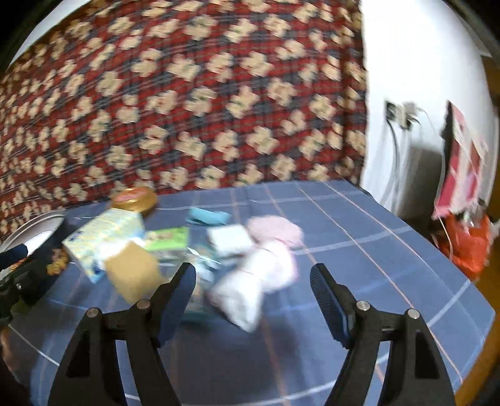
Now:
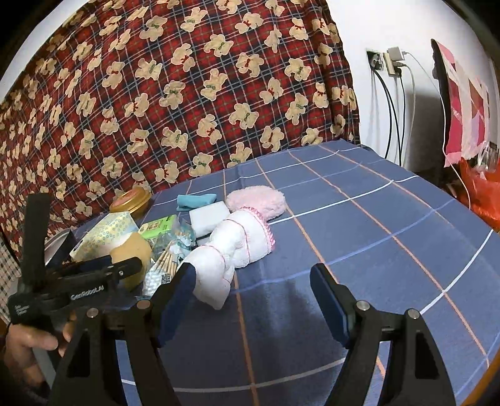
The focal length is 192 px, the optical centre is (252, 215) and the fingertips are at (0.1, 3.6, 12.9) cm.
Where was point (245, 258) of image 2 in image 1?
[273, 285]
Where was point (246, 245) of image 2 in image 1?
[277, 274]
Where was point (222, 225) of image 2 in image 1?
[259, 254]
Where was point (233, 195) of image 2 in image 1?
[254, 221]
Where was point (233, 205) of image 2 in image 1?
[257, 232]
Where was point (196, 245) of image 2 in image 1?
[222, 267]
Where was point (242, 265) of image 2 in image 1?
[271, 291]
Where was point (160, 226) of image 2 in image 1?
[173, 238]
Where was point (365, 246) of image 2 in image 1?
[367, 285]
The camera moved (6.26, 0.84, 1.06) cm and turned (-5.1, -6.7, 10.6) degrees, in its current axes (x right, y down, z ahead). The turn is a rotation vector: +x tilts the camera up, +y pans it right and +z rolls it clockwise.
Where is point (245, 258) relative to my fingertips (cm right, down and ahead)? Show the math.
Match in image 1: (273, 285)
Lens distortion: small
Without the rotation = (273, 285) rotated by (5.1, 6.7, -10.6) degrees = (306, 261)
Parallax in x = 306 - 245 = 61 px
Pixels from centre = 306 - 252 = 54 px
Depth = (focal length * move right - pixels from centre * move ahead) / parallax = (192 * 6.26 - 54 * 1.06) / 61 = (1201.92 - 57.24) / 61 = 1144.68 / 61 = 18.8 cm
Right of the camera = (x - centre x) * depth / focal length = (245 - 252) * 18.8 / 192 = -0.7 cm
Down from the camera = (y - centre y) * depth / focal length = (258 - 215) * 18.8 / 192 = 4.2 cm
From the fingertips = (right, down, depth) - fingertips = (-0.7, 4.2, 18.8) - (0.1, 3.6, 12.9) = (-0.8, 0.6, 5.9) cm
Between the fingers? no
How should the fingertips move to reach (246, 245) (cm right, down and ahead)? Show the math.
Match in image 1: (277, 274)
Lens distortion: small
Without the rotation = (277, 274) rotated by (5.1, 6.7, -10.6) degrees = (308, 249)
Parallax in x = 308 - 246 = 62 px
Pixels from centre = 308 - 252 = 56 px
Depth = (focal length * move right - pixels from centre * move ahead) / parallax = (192 * 6.26 - 56 * 1.06) / 62 = (1201.92 - 59.36) / 62 = 1142.56 / 62 = 18.4 cm
Right of the camera = (x - centre x) * depth / focal length = (246 - 252) * 18.4 / 192 = -0.6 cm
Down from the camera = (y - centre y) * depth / focal length = (245 - 215) * 18.4 / 192 = 2.9 cm
From the fingertips = (right, down, depth) - fingertips = (-0.6, 2.9, 18.4) - (0.1, 3.6, 12.9) = (-0.7, -0.7, 5.5) cm
Between the fingers? no
